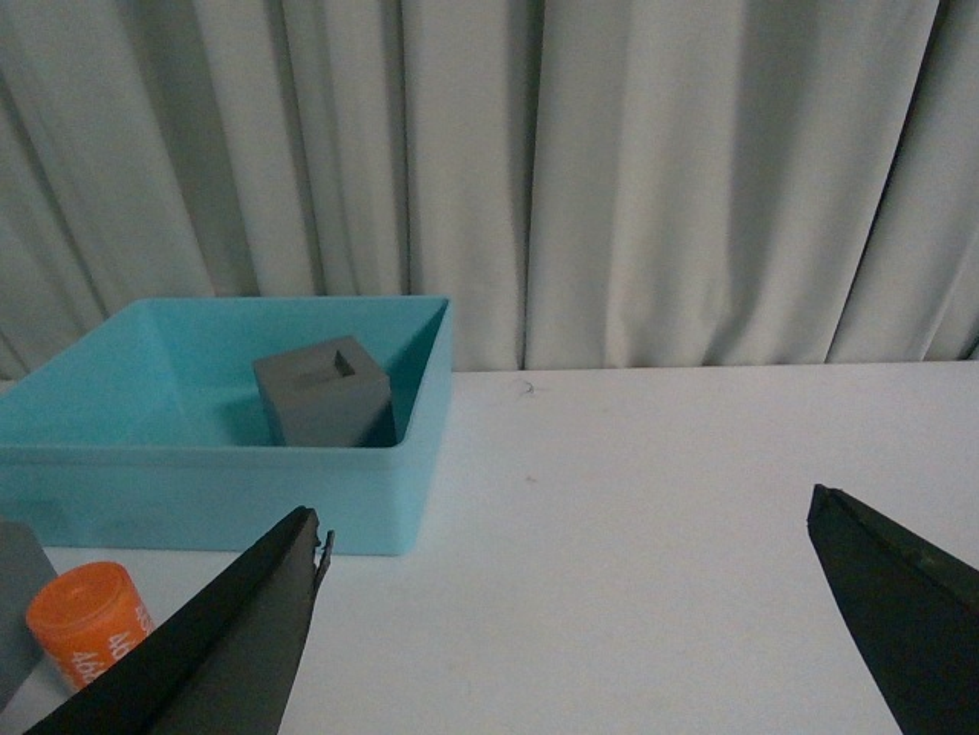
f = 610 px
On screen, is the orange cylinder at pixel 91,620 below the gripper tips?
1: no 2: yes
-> 2
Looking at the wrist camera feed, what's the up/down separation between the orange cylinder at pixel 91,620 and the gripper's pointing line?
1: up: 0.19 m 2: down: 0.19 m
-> 2
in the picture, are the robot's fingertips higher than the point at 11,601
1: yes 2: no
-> 1
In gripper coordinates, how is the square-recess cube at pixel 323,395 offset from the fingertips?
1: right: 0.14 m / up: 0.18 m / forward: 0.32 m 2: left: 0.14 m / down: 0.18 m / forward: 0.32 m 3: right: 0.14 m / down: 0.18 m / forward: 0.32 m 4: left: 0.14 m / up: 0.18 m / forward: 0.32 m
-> 2
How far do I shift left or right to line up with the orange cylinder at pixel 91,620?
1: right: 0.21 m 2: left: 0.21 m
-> 2
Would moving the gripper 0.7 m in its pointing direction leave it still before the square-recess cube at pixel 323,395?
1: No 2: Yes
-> 1
